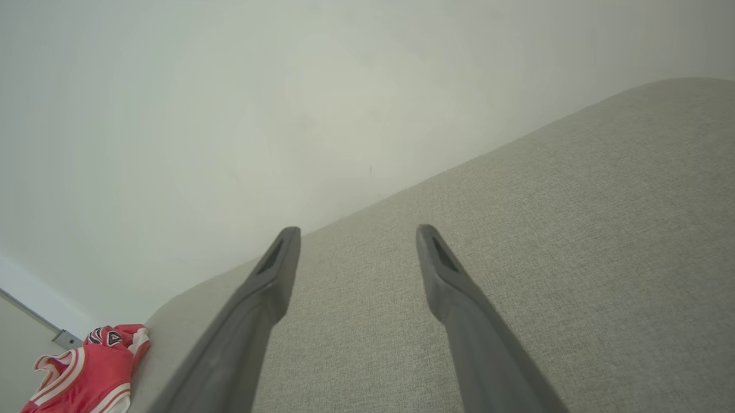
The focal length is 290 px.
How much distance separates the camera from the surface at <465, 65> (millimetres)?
I'd say 521 millimetres.

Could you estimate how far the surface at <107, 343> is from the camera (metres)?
Maybe 0.417 metres.

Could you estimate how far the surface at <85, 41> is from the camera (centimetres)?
55.0 centimetres, roughly.

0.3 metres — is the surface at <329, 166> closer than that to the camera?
No.

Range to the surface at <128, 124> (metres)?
Its depth is about 0.621 metres.

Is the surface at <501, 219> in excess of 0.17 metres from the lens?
Yes.

